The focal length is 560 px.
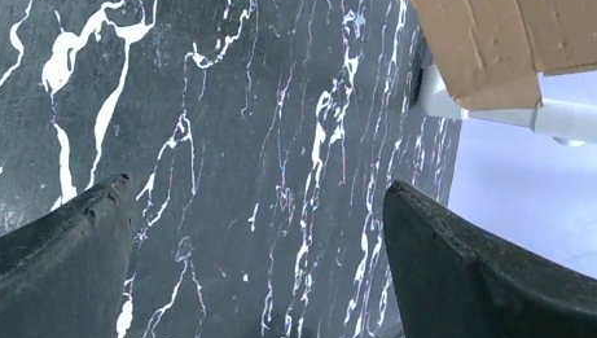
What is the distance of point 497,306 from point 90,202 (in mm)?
82

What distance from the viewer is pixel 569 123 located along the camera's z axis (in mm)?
523

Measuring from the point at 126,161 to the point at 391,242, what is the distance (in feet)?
0.380

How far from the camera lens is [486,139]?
34.11 inches

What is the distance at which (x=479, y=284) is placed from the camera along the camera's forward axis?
8.6cm

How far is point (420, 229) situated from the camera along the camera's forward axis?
115 millimetres

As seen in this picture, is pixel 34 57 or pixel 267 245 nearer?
pixel 34 57

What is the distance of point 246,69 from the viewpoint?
0.907 feet

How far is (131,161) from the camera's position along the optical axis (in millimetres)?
214

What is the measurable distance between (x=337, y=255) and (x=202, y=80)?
0.796 feet

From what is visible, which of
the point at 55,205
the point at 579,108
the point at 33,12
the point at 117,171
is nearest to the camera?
the point at 33,12

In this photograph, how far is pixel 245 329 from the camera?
0.330 m

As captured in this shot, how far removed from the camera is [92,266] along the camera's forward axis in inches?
4.46

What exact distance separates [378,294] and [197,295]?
13.54 inches

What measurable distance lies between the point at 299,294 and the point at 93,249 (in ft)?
0.961

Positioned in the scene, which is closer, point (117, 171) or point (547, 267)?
point (547, 267)

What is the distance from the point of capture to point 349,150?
432mm

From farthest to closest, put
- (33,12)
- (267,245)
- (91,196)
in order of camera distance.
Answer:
1. (267,245)
2. (33,12)
3. (91,196)

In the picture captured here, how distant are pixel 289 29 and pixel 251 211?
10.3 cm

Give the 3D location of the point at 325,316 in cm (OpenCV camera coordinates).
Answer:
(2.0, 11.5, 45.1)

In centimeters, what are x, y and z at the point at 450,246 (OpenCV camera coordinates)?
(2.6, 1.3, 9.8)

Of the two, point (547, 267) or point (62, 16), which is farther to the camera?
point (62, 16)

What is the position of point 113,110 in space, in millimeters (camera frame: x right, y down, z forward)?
(-68, -21, 200)
